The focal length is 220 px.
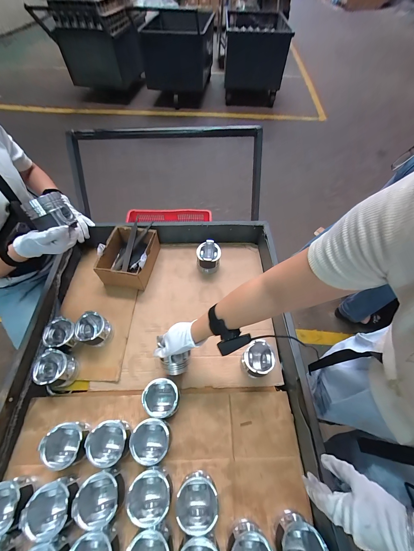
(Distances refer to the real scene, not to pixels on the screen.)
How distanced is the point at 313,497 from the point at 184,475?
30.8 cm

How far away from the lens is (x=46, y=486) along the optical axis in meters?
0.452

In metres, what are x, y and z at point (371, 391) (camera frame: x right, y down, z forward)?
(0.285, 0.201, 0.389)

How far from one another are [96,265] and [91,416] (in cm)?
42.6

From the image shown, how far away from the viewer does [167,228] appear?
33.57 inches

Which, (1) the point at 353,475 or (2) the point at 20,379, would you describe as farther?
(2) the point at 20,379

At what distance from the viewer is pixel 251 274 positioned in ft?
2.572

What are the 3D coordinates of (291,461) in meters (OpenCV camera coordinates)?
(0.200, 0.441, 0.530)

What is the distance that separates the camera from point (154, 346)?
0.684 m

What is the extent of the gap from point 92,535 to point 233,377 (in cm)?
41.2

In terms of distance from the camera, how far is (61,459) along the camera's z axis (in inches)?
18.85

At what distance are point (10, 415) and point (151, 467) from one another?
0.351m

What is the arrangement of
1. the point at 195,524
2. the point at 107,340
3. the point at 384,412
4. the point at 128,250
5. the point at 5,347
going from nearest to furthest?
1. the point at 384,412
2. the point at 195,524
3. the point at 107,340
4. the point at 128,250
5. the point at 5,347

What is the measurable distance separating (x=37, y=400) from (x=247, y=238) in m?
0.849

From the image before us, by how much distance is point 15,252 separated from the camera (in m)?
0.523

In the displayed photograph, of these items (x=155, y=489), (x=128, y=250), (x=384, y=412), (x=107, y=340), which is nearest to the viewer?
(x=384, y=412)

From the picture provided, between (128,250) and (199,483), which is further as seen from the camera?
(128,250)

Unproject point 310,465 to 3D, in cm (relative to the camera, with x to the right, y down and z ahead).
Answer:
(24.1, 44.1, 52.0)

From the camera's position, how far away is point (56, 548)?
1.372ft

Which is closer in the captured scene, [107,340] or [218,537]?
[218,537]

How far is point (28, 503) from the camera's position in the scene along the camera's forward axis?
16.68 inches

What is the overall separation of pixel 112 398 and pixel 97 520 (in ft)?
0.741

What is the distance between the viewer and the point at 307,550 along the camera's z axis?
0.447 m
